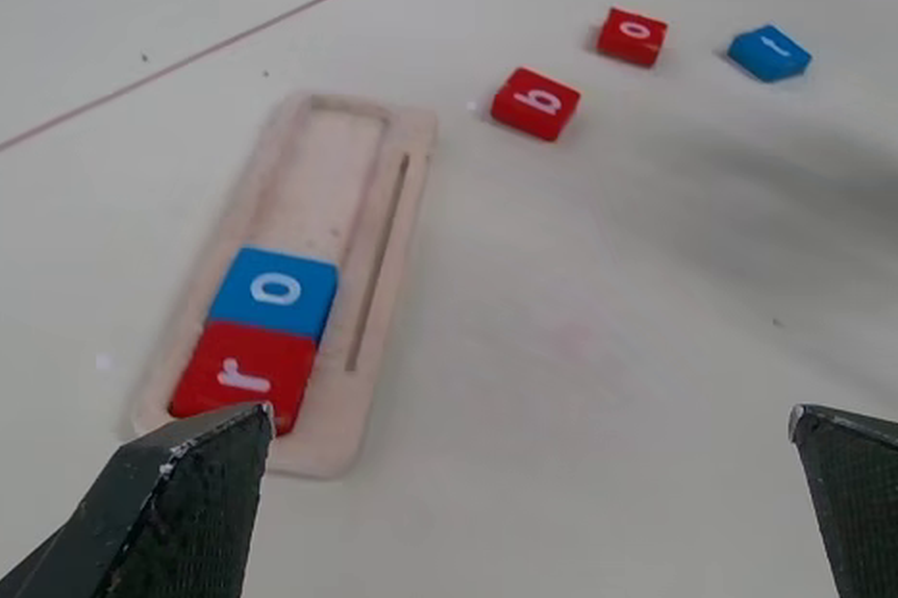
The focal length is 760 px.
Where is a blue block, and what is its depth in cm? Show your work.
Location: (772, 50)
Edges: (740, 35), (796, 76)
Size in pixels = sqrt((796 - 740)**2 + (76 - 35)**2) = 69 px
Actual size ~ 3.3 cm
Distance = focal length * actual size / size in pixels = 760 * 3.3 / 69 = 36.3 cm
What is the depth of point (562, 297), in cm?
24.0
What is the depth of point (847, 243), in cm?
28.4
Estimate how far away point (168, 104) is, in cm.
26.7
